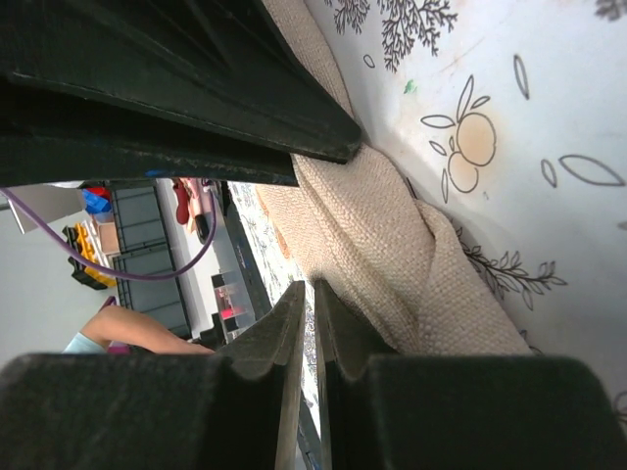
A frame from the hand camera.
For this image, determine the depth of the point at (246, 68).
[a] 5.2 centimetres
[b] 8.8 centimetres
b

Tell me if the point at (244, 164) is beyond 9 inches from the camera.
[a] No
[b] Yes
a

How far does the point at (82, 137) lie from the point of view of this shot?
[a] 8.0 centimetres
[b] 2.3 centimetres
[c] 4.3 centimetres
a

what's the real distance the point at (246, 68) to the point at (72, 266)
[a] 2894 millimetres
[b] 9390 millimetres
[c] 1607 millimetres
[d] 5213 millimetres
a

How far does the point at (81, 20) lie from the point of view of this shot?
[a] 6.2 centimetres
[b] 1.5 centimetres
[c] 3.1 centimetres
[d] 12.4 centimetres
a

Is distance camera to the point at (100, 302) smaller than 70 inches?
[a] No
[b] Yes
a

